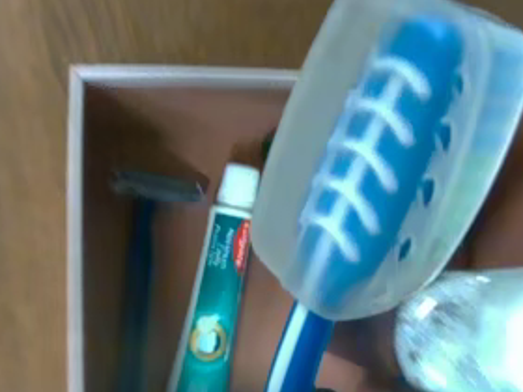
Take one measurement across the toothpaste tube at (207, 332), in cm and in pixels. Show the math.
True size ≈ 2.3 cm
Edge pixels: (183, 326), (233, 339)
Size in pixels = √((233 - 183)² + (339 - 326)²) = 52 px
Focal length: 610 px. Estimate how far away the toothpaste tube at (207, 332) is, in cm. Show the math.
Depth = focal length · true size / size in pixels = 610 · 2.3 / 52 = 27.0 cm
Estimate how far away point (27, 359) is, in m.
0.259
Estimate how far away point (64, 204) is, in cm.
26.8
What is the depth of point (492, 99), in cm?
7.0
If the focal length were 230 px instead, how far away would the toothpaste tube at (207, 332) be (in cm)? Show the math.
Depth = focal length · true size / size in pixels = 230 · 2.3 / 52 = 10.2 cm
